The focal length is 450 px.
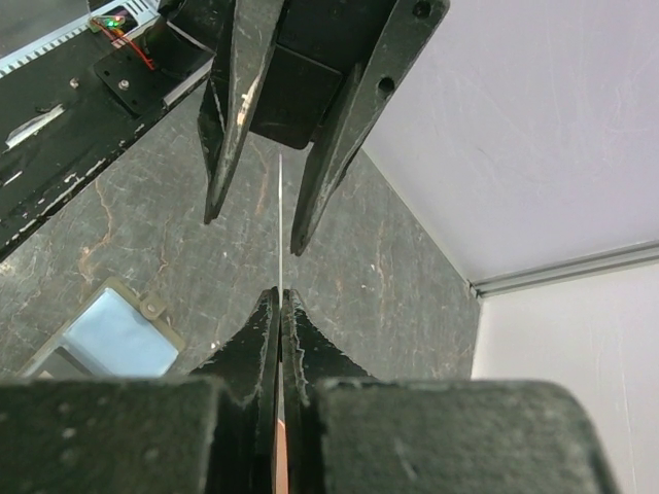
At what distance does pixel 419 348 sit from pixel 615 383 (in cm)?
29.9

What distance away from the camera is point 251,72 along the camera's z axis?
18.0cm

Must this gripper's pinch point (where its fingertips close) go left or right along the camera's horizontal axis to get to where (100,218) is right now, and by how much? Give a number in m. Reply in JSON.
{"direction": "left", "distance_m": 0.212}

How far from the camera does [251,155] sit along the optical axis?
0.60m

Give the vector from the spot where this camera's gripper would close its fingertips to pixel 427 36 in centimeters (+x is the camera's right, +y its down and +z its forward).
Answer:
(5.7, -10.6, 4.3)

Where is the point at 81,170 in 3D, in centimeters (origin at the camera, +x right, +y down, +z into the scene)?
(-24.7, -7.7, 42.1)

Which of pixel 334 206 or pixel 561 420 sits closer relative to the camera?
pixel 561 420

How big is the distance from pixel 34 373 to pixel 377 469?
399mm

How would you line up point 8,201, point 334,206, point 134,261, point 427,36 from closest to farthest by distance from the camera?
1. point 427,36
2. point 8,201
3. point 134,261
4. point 334,206

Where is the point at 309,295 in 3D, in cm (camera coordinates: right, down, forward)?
(-2.9, 6.7, 61.1)

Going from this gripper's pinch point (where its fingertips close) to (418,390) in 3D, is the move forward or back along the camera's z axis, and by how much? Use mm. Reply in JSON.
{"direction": "back", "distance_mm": 115}

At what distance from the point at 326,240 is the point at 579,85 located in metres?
0.45

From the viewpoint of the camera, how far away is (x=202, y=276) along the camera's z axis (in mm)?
493

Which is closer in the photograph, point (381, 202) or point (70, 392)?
point (70, 392)

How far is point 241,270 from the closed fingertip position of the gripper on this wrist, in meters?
0.40

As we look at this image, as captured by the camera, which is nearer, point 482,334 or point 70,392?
point 70,392

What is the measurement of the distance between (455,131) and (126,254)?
24.32 inches

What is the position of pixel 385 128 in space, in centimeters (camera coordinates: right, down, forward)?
(10.4, -22.6, 86.1)

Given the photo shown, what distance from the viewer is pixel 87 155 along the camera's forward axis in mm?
429

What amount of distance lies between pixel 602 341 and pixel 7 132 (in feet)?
2.96

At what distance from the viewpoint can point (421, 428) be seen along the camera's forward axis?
3.2 cm

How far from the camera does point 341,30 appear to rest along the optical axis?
201 mm

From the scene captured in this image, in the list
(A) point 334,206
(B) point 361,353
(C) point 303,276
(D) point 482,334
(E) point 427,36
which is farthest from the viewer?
(D) point 482,334

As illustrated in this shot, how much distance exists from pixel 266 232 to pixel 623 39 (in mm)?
558

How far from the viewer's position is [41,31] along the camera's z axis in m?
0.42

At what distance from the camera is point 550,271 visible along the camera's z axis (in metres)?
0.95

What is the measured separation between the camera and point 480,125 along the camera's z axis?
800 mm
